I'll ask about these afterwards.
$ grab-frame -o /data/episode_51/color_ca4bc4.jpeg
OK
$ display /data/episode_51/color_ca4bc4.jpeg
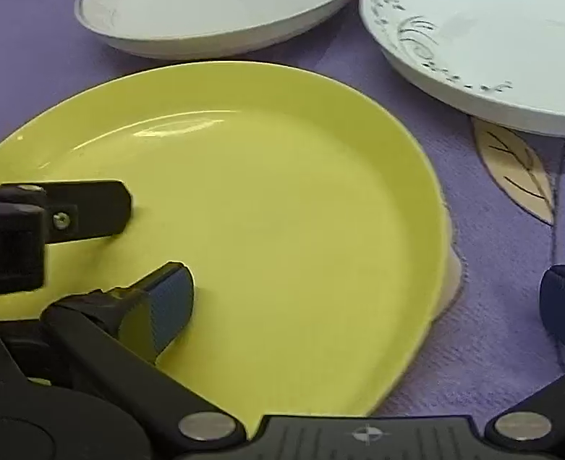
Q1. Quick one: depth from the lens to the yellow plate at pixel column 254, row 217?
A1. About 182 mm.

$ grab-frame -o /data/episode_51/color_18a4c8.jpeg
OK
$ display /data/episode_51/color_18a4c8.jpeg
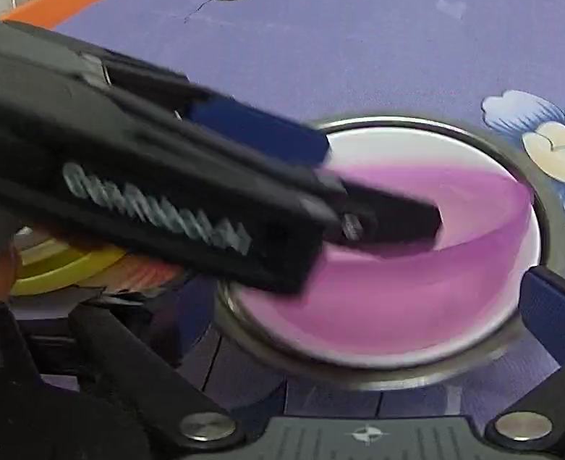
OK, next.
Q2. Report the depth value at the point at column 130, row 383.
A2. About 70 mm.

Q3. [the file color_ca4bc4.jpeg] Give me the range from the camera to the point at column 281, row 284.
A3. About 161 mm.

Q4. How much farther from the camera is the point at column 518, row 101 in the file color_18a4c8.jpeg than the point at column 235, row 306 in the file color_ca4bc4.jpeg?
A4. 156 mm.

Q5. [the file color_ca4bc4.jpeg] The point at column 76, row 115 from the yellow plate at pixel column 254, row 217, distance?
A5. About 94 mm.

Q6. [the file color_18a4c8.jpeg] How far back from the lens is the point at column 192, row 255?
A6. About 92 mm.

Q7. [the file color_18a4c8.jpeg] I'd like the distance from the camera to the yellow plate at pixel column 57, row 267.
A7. About 234 mm.

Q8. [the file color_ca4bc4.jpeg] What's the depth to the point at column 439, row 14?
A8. About 251 mm.

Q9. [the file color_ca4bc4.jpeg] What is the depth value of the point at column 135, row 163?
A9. About 208 mm.

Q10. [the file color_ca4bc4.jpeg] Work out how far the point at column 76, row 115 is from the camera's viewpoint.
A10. About 214 mm.

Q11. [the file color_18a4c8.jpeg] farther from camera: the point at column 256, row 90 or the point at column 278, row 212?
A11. The point at column 256, row 90.

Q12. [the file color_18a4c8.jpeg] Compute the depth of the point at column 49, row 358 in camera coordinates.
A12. About 83 mm.

